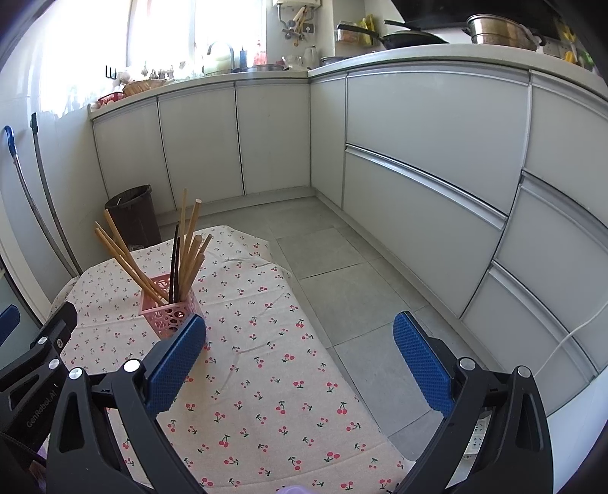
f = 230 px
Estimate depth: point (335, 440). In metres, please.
Around 0.205 metres.

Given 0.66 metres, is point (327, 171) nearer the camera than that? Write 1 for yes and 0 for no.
0

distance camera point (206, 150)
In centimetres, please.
106.3 centimetres.

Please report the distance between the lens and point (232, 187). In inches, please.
48.6 inches or so.

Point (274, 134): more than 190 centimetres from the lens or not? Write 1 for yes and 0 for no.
0

